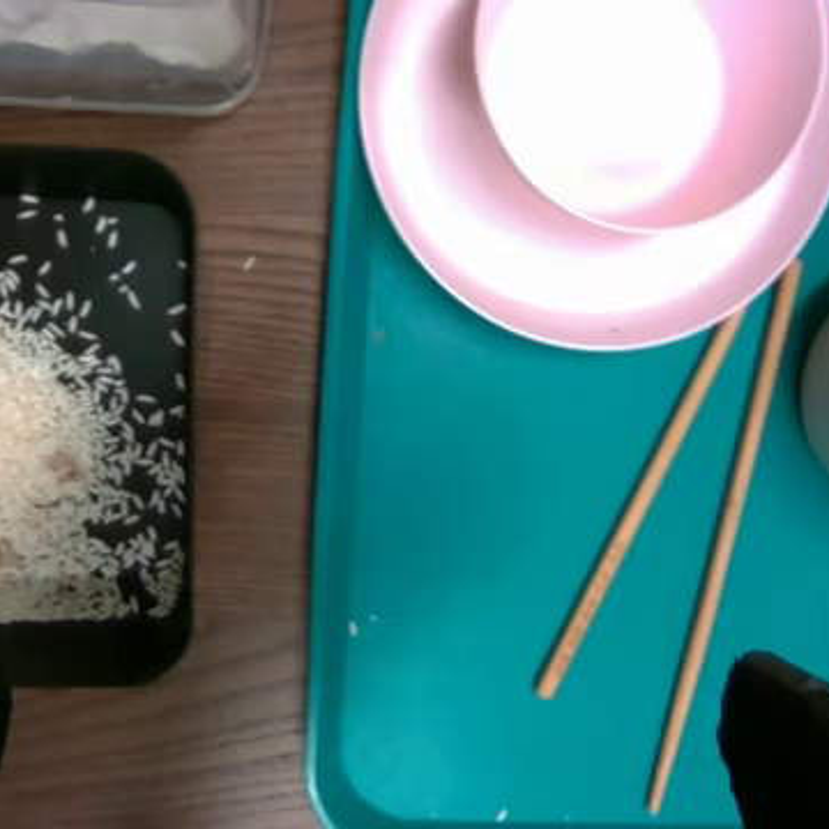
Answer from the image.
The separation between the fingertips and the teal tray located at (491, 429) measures 21.8 centimetres.
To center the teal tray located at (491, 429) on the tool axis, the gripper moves 5.1 centimetres right and 6.7 centimetres down.
